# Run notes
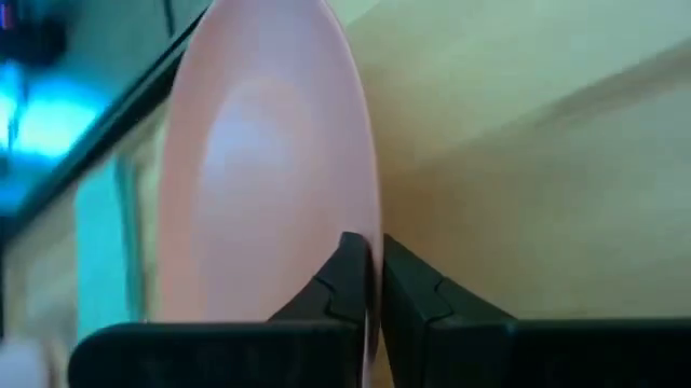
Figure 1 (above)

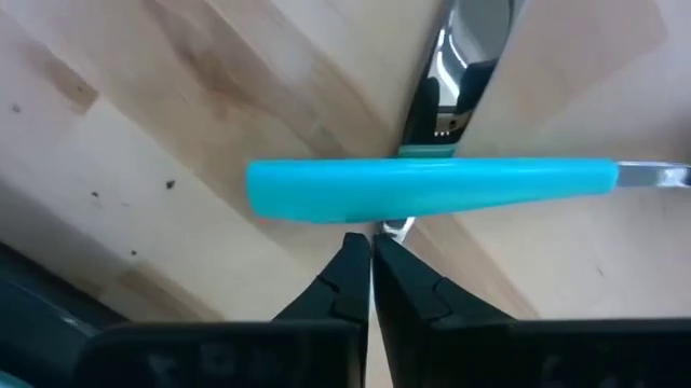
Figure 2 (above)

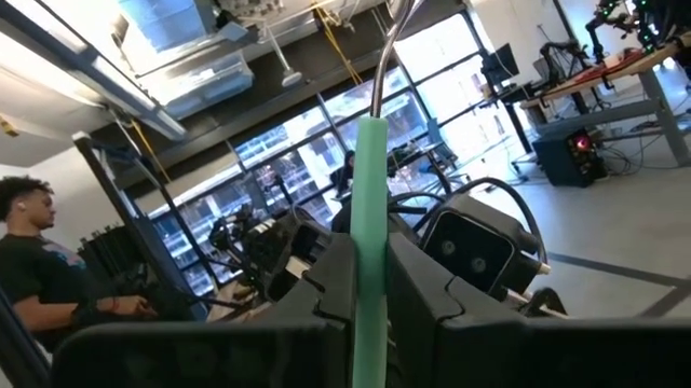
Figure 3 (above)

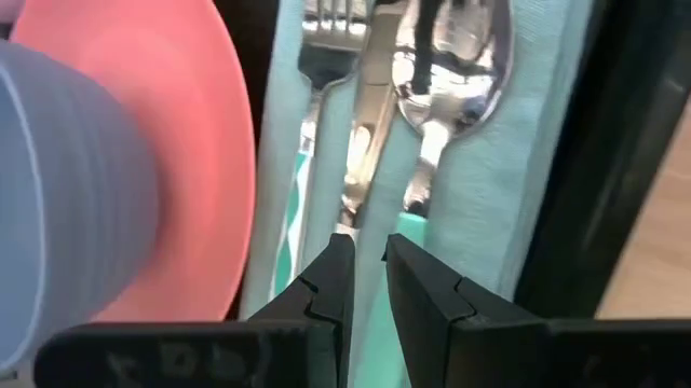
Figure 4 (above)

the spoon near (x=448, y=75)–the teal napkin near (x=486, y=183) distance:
3.7 cm
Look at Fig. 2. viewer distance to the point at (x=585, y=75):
9.9 cm
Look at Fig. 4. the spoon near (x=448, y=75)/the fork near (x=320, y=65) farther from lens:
the fork
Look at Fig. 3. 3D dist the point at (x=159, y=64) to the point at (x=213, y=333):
387.9 cm
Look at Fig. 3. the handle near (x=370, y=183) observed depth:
10.3 cm
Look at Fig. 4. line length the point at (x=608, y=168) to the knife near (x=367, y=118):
7.6 cm
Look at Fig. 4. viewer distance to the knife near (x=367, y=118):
13.0 cm
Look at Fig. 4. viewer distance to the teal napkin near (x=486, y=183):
11.3 cm
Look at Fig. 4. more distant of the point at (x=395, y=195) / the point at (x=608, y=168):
the point at (x=395, y=195)
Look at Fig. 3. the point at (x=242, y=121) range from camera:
450.5 cm
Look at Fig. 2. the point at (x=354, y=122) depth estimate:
10.7 cm
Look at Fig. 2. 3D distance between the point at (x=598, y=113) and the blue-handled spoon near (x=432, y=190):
5.6 cm
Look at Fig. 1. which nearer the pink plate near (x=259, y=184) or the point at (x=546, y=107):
the point at (x=546, y=107)
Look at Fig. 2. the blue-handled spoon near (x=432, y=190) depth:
9.8 cm
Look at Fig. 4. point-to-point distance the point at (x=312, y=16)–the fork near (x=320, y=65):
2.0 cm
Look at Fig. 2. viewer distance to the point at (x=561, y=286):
13.3 cm
